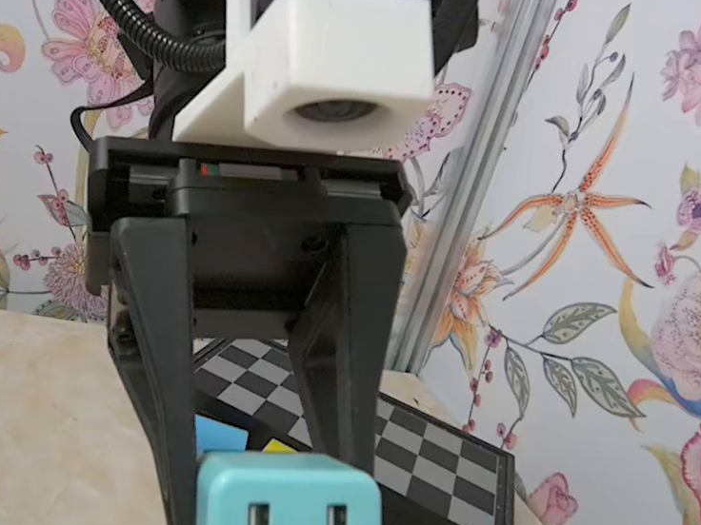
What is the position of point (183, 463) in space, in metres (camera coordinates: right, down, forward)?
(-0.041, 0.045, 0.149)

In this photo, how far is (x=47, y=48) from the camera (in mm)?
631

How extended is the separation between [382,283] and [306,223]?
2.8 centimetres

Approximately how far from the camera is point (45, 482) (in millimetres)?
444

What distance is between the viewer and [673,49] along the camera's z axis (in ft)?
2.18

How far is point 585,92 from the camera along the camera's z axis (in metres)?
0.75

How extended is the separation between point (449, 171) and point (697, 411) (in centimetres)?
39.3

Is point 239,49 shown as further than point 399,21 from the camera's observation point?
Yes

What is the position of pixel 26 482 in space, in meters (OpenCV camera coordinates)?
(-0.240, 0.150, 0.437)

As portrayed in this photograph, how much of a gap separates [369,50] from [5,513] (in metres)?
0.43

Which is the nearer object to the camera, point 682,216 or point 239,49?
point 239,49

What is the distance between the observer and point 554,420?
0.70 m

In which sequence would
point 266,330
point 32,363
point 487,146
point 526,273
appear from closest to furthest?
point 266,330, point 32,363, point 526,273, point 487,146

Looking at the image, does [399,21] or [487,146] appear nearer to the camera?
[399,21]

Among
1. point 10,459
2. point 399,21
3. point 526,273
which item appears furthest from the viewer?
point 526,273

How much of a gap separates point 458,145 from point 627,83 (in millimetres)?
209

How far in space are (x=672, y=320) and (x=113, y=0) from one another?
1.807ft

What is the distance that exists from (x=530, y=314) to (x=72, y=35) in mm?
575

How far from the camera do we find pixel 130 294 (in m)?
0.16

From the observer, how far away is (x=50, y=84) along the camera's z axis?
0.64 meters

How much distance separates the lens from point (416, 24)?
119 mm

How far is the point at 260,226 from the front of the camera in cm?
17.8

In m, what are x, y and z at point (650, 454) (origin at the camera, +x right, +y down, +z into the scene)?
(0.250, 0.154, 0.606)
